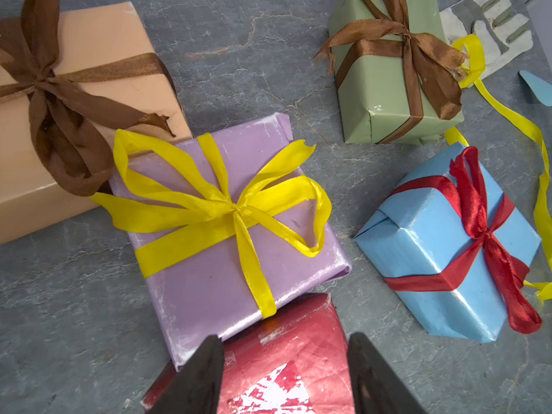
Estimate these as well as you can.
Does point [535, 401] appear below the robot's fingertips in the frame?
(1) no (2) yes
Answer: (2) yes
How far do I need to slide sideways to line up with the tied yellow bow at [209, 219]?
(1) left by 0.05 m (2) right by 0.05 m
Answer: (1) left by 0.05 m
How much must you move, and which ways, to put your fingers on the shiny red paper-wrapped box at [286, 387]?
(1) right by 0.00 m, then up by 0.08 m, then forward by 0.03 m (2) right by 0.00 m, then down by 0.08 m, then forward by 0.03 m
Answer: (2) right by 0.00 m, then down by 0.08 m, then forward by 0.03 m
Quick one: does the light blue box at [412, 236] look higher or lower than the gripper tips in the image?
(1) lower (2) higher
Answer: (2) higher
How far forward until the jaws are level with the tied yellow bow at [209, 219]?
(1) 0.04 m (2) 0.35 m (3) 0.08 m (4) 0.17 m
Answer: (3) 0.08 m
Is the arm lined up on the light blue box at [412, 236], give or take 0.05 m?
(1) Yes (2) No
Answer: (2) No
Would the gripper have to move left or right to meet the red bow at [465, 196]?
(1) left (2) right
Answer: (2) right
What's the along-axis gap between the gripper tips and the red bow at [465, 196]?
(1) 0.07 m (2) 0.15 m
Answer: (2) 0.15 m
